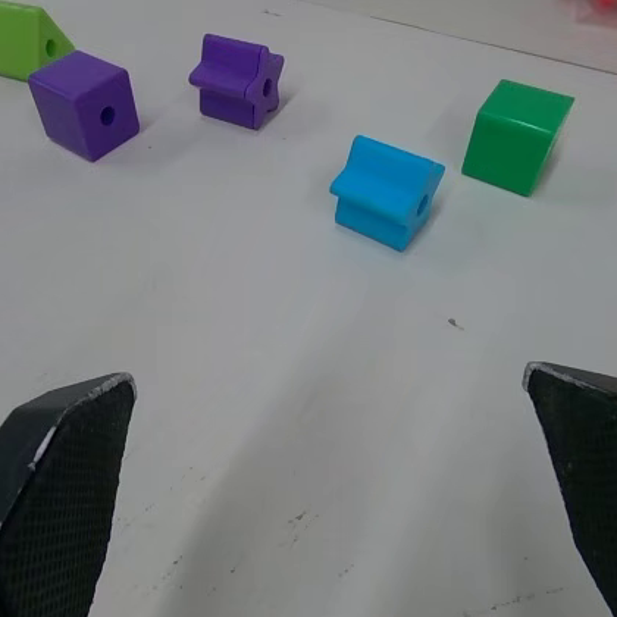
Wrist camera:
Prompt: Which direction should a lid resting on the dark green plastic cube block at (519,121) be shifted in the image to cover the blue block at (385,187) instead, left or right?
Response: Left.

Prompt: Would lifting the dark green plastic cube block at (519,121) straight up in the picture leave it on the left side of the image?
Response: No.

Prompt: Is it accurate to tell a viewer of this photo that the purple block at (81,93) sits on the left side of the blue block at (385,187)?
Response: Yes.

